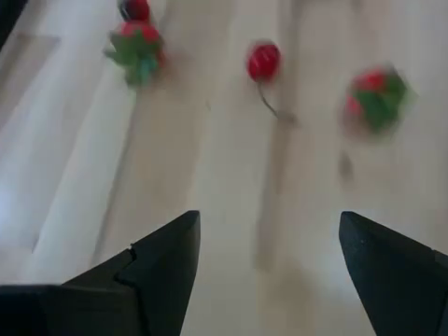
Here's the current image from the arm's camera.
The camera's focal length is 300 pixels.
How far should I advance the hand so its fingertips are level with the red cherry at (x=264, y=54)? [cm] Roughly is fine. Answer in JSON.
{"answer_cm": 11}

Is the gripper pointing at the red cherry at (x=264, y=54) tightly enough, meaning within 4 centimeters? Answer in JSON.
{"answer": false}

